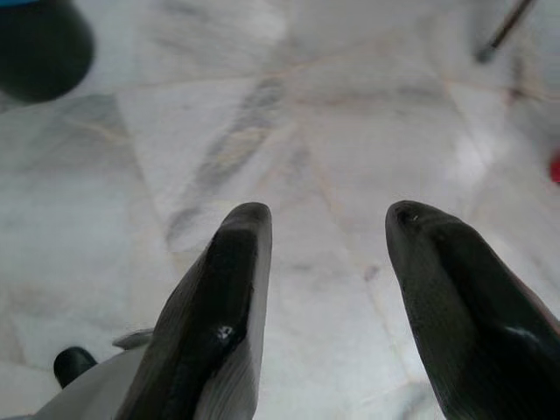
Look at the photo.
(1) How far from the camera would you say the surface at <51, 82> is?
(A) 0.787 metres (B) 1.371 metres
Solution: (A) 0.787 metres
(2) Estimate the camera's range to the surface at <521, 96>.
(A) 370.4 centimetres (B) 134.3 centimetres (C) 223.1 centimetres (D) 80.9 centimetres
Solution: (D) 80.9 centimetres
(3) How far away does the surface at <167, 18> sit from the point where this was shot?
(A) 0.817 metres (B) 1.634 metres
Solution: (A) 0.817 metres
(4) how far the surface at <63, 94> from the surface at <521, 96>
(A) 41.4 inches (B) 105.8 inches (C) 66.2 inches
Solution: (A) 41.4 inches
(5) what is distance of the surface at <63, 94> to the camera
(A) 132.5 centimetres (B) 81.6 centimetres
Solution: (B) 81.6 centimetres
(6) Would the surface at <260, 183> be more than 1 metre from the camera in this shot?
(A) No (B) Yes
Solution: (A) No
